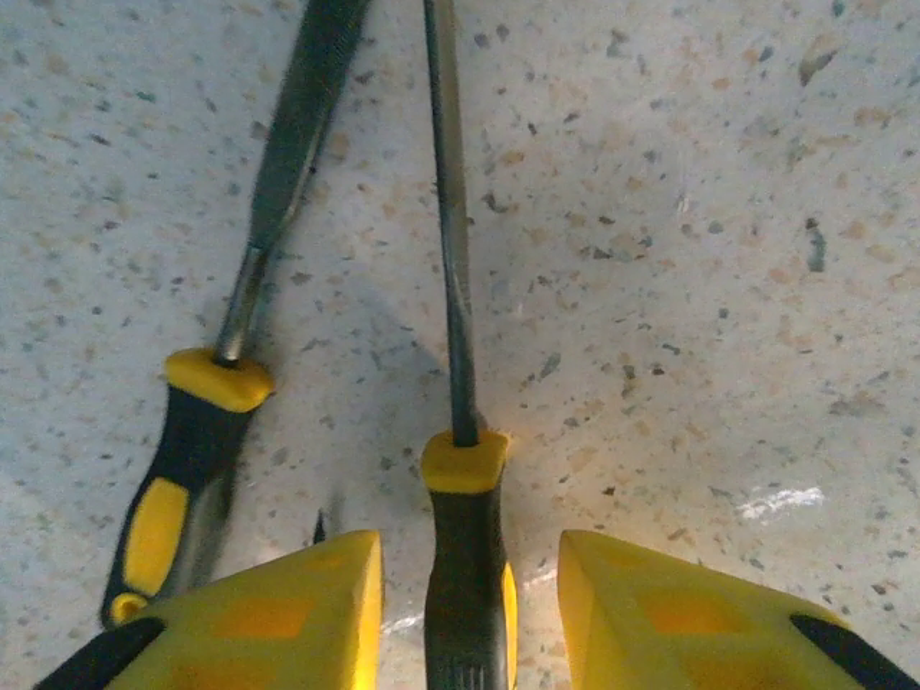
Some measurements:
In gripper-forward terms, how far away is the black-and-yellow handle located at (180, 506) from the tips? Approx. 6 mm.
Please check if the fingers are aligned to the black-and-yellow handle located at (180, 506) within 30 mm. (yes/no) No.
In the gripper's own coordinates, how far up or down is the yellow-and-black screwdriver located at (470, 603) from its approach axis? Down 2 mm.
